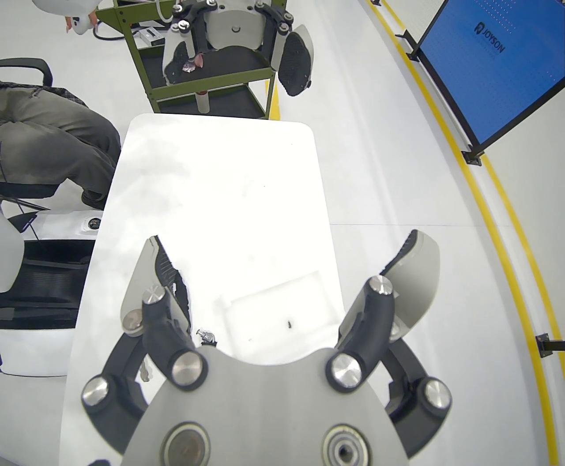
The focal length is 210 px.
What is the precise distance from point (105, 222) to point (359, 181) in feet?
4.424

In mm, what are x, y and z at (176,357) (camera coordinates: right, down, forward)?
(-29, 40, 61)

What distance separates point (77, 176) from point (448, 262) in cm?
193.9

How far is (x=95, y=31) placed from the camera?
5.102 feet

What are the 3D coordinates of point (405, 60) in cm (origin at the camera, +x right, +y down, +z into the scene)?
(134.9, -166.3, 203.5)

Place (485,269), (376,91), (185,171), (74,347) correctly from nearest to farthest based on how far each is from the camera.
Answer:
(74,347) → (185,171) → (485,269) → (376,91)

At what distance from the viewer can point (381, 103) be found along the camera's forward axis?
1713 mm

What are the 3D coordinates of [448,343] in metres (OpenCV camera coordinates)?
(0.971, 0.672, 1.095)

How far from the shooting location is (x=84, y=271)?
2.549 ft

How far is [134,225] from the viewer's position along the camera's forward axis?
1.705 feet

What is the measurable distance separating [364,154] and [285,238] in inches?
48.55

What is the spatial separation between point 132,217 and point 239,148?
1.163 feet

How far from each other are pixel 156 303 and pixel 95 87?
2016mm

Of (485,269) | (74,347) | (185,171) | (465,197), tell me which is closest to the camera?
(74,347)

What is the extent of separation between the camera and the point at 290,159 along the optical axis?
65.5cm

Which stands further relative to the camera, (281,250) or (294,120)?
(294,120)

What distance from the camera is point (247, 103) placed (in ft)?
4.127

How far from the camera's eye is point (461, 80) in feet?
5.147

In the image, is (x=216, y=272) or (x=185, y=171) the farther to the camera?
(x=185, y=171)

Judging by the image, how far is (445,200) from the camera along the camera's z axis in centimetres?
144.0

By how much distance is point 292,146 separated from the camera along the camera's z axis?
67.4cm

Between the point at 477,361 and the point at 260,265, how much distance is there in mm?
1492

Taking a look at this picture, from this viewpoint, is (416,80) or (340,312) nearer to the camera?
(340,312)
